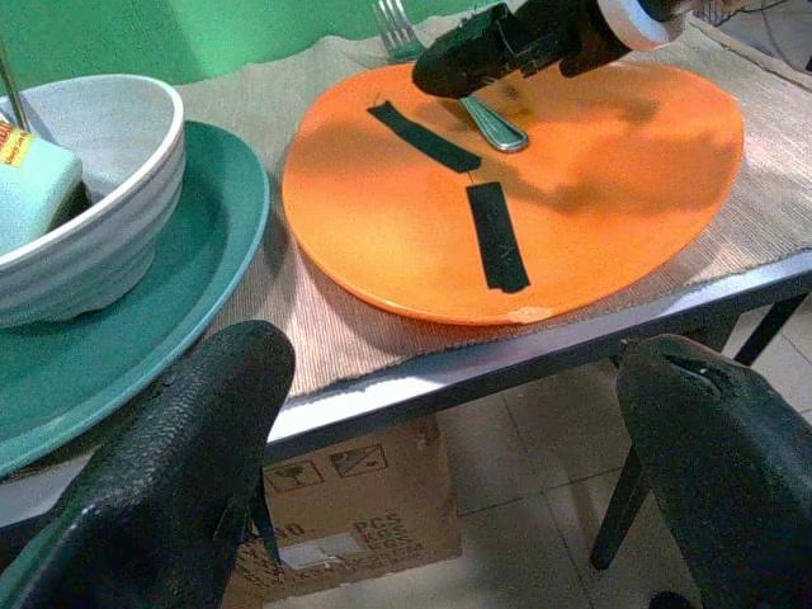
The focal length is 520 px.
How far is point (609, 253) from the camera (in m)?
0.214
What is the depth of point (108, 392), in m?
0.178
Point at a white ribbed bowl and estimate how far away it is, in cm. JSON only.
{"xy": [119, 121], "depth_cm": 25.5}
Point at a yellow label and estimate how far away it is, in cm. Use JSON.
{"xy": [18, 140], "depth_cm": 19.4}
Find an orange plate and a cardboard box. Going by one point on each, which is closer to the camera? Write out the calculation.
Orange plate: pixel (629, 161), depth ≈ 25.3 cm
Cardboard box: pixel (362, 508), depth ≈ 60.3 cm
Comparison: 25.3 < 60.3
Closer: orange plate
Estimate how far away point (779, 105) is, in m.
0.282
